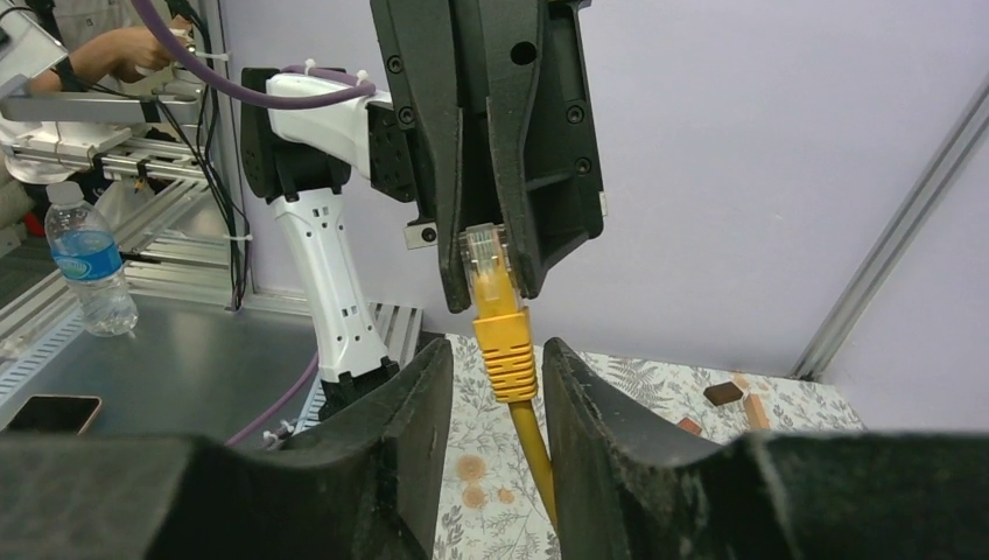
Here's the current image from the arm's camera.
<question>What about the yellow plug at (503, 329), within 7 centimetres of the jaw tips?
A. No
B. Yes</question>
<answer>B</answer>
